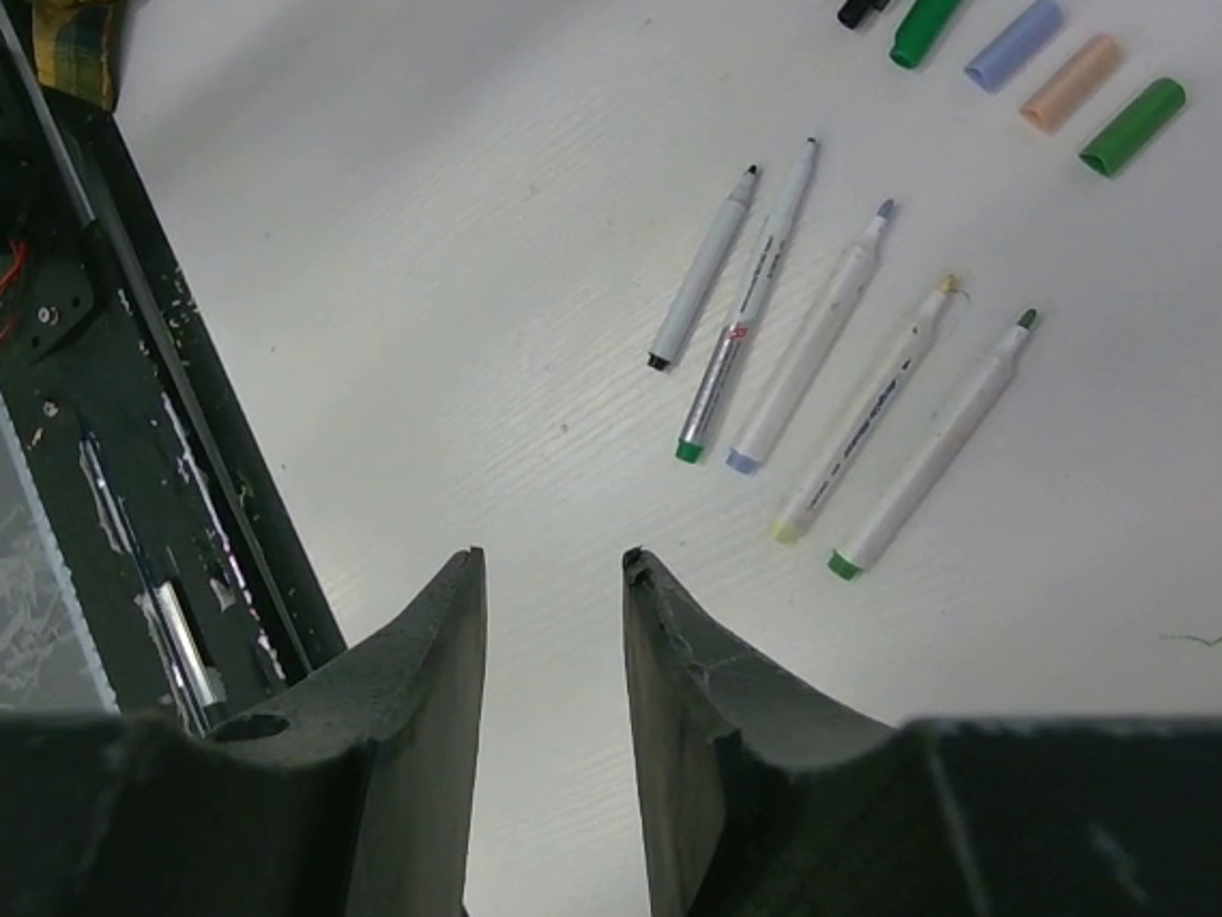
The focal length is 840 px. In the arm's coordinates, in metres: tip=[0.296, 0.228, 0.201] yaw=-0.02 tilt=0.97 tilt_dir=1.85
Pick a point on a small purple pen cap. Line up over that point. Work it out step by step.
Small purple pen cap: at (1034, 28)
Where the gripper would land: (752, 520)
Error right in the image: about 0.098 m
Error up in the image: about 0.168 m
Image right, in the arm's axes = (cos(yaw), sin(yaw)) = (cos(-0.02), sin(-0.02)) = (1.000, -0.020)
Image up, in the arm's axes = (-sin(yaw), cos(yaw)) = (0.020, 1.000)
Move = error right * image right + error up * image up = 0.098 * (1.000, -0.020) + 0.168 * (0.020, 1.000) = (0.101, 0.166) m
New position = tip + move = (0.296, 0.228) + (0.101, 0.166) = (0.397, 0.394) m
Length of the move = sqrt(0.101^2 + 0.166^2) = 0.194 m
Lined up already (within 0.02 m)? 0.194 >= 0.02, so no
